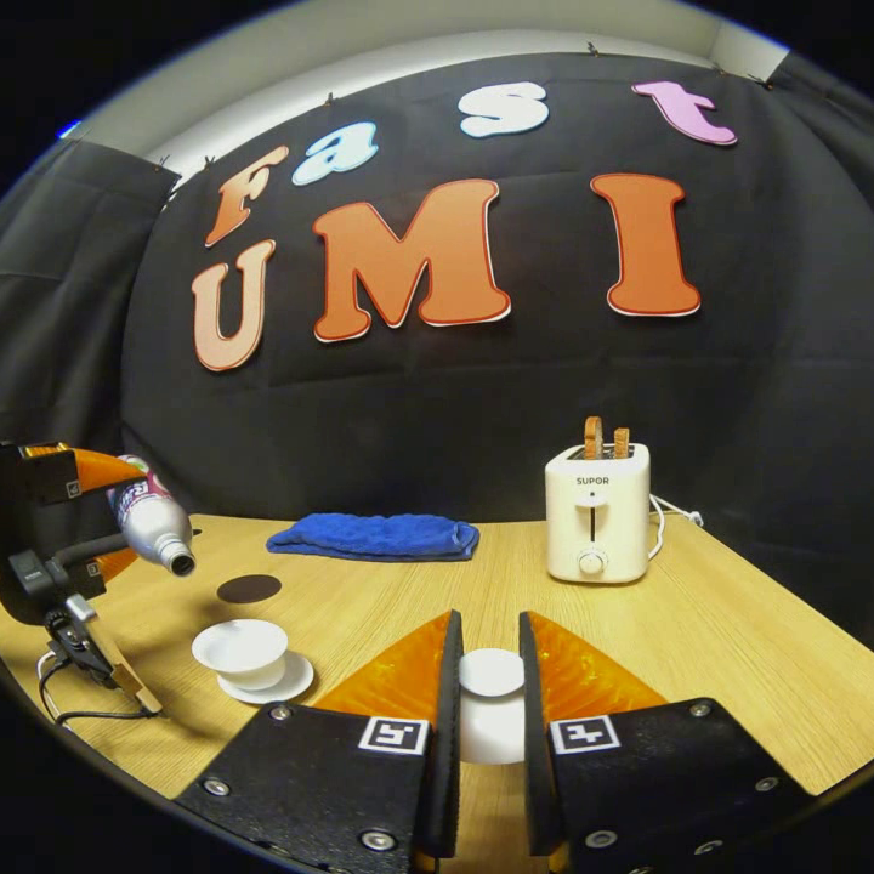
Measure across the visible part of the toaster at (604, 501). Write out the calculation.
Real size ≈ 12.2 cm
Opposite edges: (544, 503), (651, 500)
Size in pixels = √((651 - 544)² + (503 - 500)²) = 107 px
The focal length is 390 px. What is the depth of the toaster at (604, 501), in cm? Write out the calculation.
Depth = focal length · real size / size in pixels = 390 · 12.2 / 107 = 44.5 cm
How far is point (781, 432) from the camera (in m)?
0.532
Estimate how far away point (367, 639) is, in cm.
34.6
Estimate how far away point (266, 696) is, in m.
0.197
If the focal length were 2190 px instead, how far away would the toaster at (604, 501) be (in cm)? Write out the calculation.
Depth = focal length · real size / size in pixels = 2190 · 12.2 / 107 = 249.7 cm
